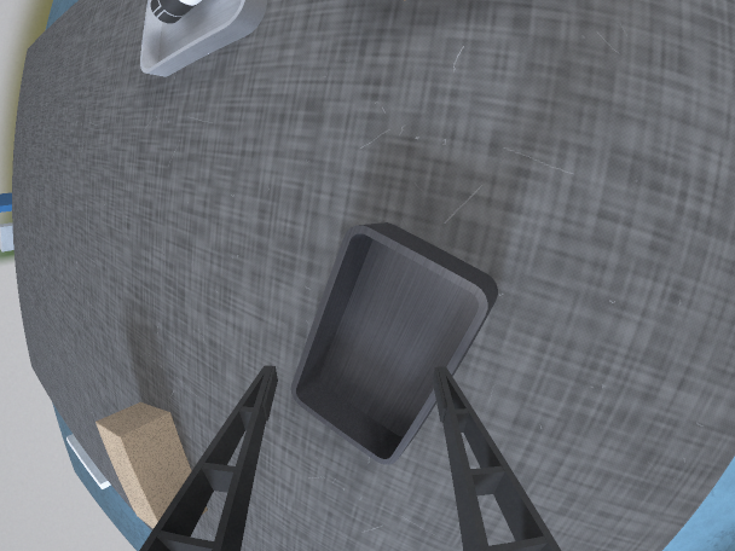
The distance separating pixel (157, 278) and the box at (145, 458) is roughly 7.5 in.
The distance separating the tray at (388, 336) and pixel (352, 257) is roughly 1.9 in.
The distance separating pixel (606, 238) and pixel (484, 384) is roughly 3.8 in.
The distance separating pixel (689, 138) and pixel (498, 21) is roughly 4.2 in.
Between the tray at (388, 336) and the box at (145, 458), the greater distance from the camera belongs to the box.
